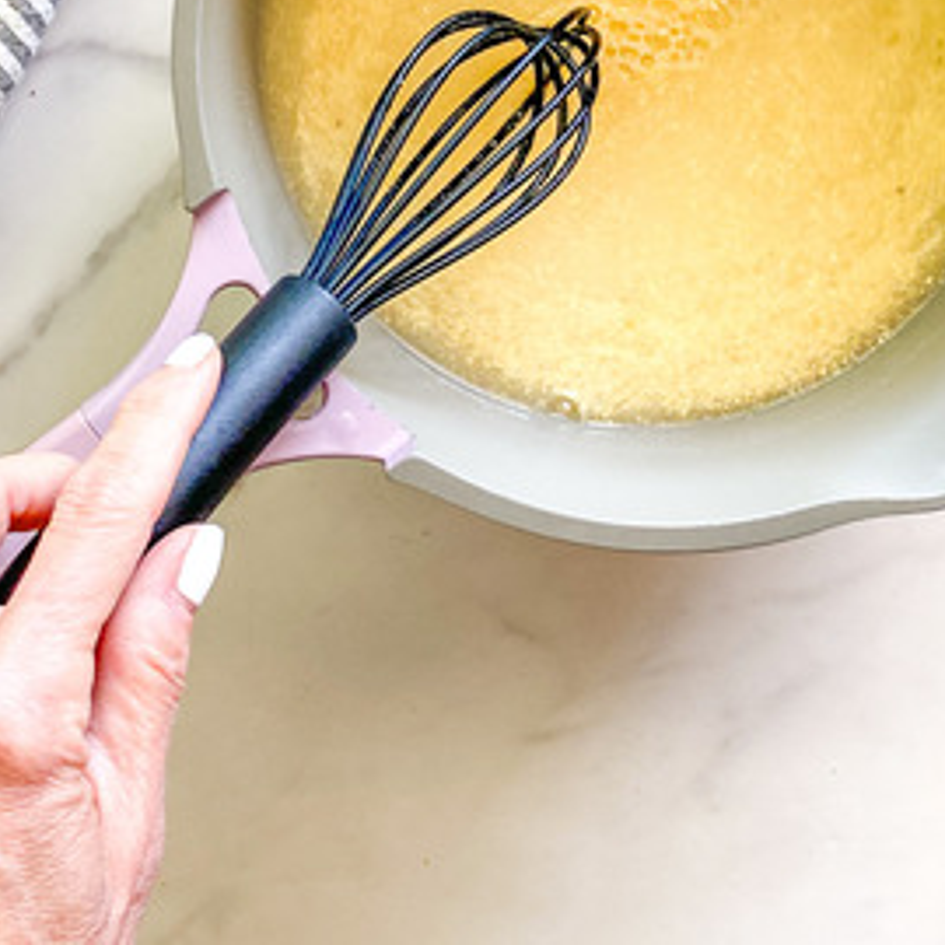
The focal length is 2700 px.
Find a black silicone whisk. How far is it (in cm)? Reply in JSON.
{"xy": [397, 225], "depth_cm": 63.1}
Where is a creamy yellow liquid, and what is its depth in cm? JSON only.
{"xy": [708, 19], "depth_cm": 63.4}
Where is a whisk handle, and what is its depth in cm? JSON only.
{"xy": [243, 404], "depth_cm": 54.1}
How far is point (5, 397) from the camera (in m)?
0.67
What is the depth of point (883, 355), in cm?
63.8
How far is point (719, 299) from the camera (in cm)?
63.5
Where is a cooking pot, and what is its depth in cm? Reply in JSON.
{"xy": [708, 463], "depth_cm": 61.8}
